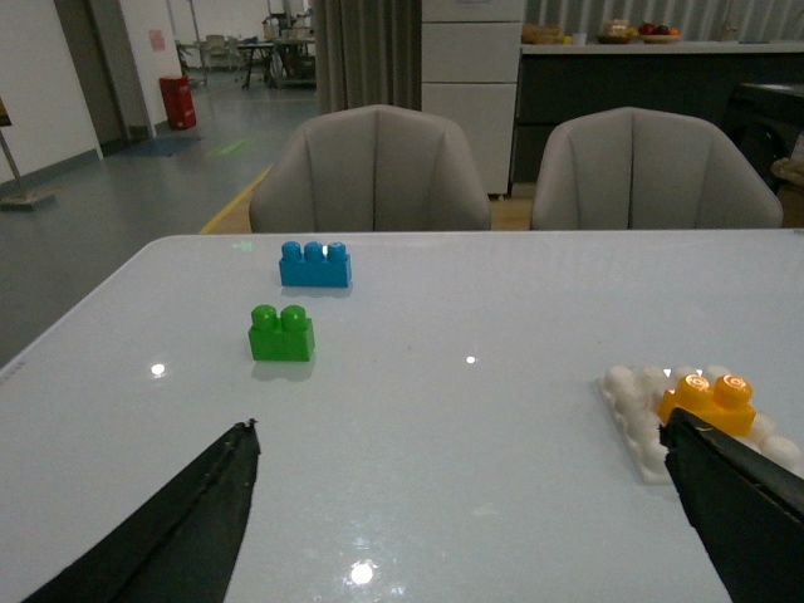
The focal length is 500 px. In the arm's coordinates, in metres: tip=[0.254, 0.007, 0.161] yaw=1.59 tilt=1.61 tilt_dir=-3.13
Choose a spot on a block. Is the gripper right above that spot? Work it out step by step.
Block: at (710, 401)
Spot straight below the gripper: below the picture
Error right in the picture ≈ 0.249 m
Error up in the picture ≈ 0.239 m
Picture right, in the arm's axes = (cos(yaw), sin(yaw)) = (cos(1.59), sin(1.59)) = (-0.019, 1.000)
Picture up, in the arm's axes = (-sin(yaw), cos(yaw)) = (-1.000, -0.019)
Move = error right × picture right + error up × picture up = 0.249 × (-0.019, 1.000) + 0.239 × (-1.000, -0.019) = (-0.244, 0.244) m
Target = tip + move = (0.254, 0.007) + (-0.244, 0.244) = (0.010, 0.251) m
Distance to move = √((-0.244)² + 0.244²) = 0.345 m
Lined up (within 0.02 m)? 0.345 ≥ 0.02, so no
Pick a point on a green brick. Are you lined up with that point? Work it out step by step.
Green brick: at (280, 336)
Spot straight below the gripper: below the picture
Error right in the picture ≈ -0.126 m
Error up in the picture ≈ 0.375 m
Picture right, in the arm's axes = (cos(yaw), sin(yaw)) = (cos(1.59), sin(1.59)) = (-0.019, 1.000)
Picture up, in the arm's axes = (-sin(yaw), cos(yaw)) = (-1.000, -0.019)
Move = error right × picture right + error up × picture up = -0.126 × (-0.019, 1.000) + 0.375 × (-1.000, -0.019) = (-0.373, -0.133) m
Target = tip + move = (0.254, 0.007) + (-0.373, -0.133) = (-0.119, -0.126) m
Distance to move = √((-0.373)² + (-0.133)²) = 0.396 m
Lined up (within 0.02 m)? 0.396 ≥ 0.02, so no
